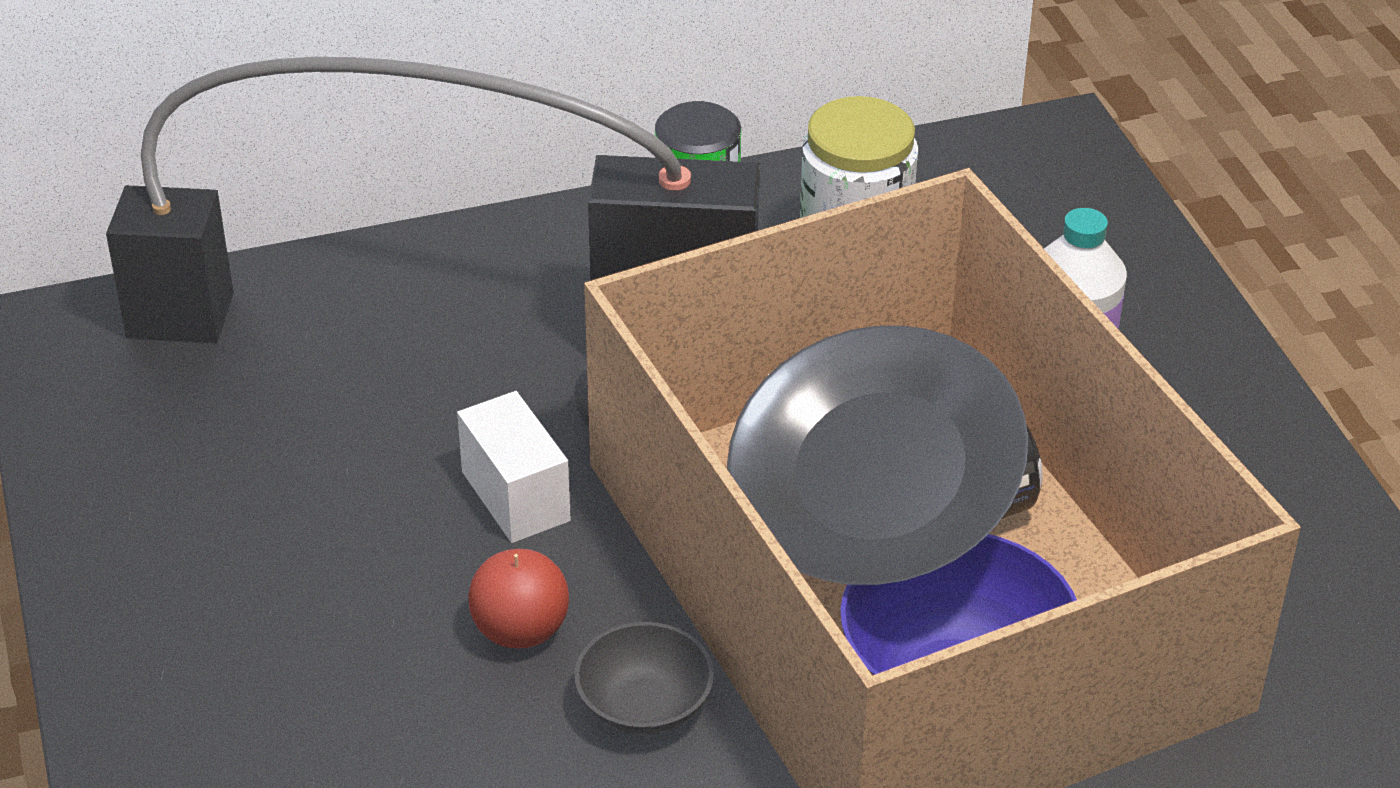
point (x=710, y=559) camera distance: 5 feet.
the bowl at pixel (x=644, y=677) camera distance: 5 feet.
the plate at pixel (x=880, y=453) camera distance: 6 feet.
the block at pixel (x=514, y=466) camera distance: 6 feet.
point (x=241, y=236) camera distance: 7 feet.
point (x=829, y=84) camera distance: 7 feet.
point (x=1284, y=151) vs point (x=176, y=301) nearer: Point (x=176, y=301).
